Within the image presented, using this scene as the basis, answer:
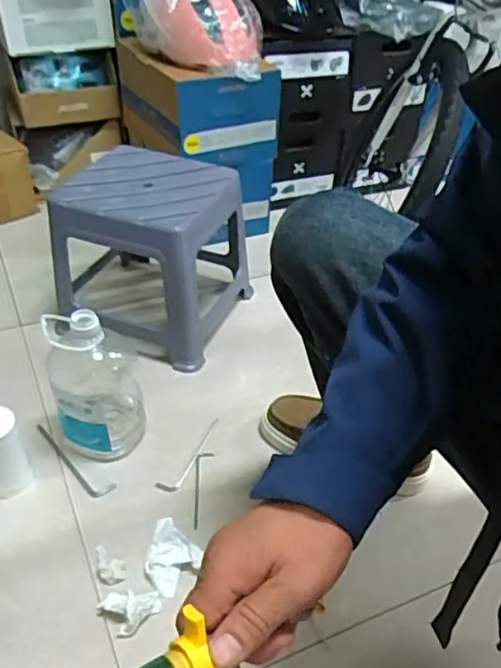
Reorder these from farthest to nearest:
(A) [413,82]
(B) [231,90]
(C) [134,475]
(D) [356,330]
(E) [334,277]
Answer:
(B) [231,90], (A) [413,82], (C) [134,475], (E) [334,277], (D) [356,330]

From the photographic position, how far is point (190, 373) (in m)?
1.095

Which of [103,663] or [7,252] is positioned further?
[7,252]

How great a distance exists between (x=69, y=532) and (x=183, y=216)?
51.3 cm

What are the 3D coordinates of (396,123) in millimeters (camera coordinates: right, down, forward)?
(279, -392, 1193)

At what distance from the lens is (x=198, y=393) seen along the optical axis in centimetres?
104.9

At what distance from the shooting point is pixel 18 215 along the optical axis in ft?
4.896

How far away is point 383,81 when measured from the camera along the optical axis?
1.430m

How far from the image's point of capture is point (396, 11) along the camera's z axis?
138.1 centimetres

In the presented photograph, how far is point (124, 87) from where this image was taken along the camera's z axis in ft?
4.679

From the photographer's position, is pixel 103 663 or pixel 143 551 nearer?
pixel 103 663

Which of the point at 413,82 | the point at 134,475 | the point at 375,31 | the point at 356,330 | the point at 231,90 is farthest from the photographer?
the point at 375,31

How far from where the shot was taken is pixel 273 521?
1.166 feet

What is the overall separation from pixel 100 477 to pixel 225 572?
596 mm

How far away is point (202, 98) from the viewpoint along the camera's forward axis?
4.104 feet

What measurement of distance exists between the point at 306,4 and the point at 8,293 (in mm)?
856

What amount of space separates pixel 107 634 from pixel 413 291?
0.581 metres

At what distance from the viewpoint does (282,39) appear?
1351 millimetres

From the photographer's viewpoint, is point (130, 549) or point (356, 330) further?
point (130, 549)

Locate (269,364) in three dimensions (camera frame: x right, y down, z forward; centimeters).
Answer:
(3.6, 5.9, 112.2)

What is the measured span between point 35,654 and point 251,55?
110.6 centimetres

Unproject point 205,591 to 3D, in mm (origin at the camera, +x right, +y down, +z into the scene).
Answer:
(-27, 157, 356)

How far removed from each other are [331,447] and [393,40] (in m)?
1.263
